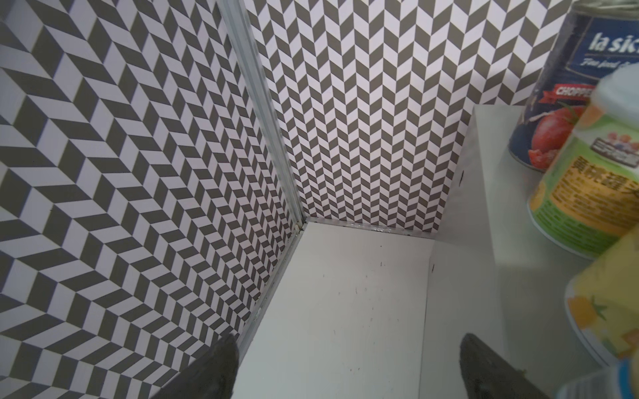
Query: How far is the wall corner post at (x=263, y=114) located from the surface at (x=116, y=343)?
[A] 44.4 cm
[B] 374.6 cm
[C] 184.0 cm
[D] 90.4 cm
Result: A
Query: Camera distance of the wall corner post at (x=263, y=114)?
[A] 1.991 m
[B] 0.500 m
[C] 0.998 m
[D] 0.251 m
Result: B
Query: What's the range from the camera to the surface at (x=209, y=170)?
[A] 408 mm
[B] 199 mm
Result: A
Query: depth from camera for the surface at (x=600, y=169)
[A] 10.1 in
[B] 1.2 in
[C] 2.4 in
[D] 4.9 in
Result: D
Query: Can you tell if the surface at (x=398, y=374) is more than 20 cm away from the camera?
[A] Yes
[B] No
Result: A
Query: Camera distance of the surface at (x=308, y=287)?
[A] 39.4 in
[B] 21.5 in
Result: B
